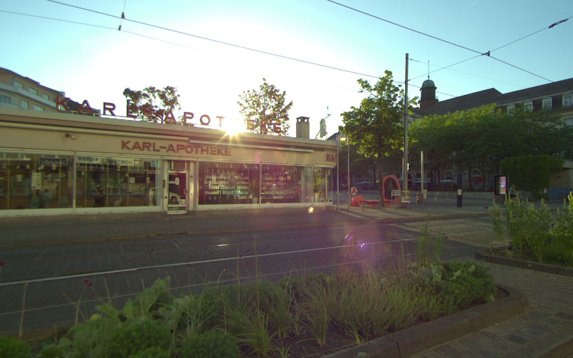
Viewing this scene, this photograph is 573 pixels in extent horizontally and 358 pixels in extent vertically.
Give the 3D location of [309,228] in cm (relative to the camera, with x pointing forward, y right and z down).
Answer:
(1086, 79, 165)

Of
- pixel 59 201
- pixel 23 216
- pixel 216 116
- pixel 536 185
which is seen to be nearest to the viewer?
pixel 23 216

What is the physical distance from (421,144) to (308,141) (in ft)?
120

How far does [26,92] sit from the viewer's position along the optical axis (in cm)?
5735

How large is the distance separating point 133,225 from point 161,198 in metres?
3.69

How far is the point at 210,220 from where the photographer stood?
1262 centimetres

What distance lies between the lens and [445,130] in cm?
4722

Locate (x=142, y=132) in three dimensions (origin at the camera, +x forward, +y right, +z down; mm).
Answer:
(13778, -6246, -1951)

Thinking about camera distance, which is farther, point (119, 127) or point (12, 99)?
point (12, 99)

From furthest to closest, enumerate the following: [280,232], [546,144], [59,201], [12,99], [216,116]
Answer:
[12,99] → [546,144] → [216,116] → [59,201] → [280,232]

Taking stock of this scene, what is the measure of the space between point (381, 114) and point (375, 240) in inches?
669

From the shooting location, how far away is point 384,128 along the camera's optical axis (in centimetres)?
2141

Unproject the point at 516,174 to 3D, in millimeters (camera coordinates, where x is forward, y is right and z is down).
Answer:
(36488, 26772, -456)

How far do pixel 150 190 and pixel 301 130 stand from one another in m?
9.02

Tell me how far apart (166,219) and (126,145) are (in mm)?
3725

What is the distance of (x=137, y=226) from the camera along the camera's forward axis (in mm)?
10802

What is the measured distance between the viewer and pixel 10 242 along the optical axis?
24.8 feet

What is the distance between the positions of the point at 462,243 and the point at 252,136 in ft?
35.4

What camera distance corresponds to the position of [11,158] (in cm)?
1416

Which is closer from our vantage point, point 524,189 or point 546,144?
point 524,189

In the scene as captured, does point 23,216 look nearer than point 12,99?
Yes

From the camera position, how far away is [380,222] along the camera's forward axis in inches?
504

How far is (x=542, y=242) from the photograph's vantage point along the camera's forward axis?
19.6 feet
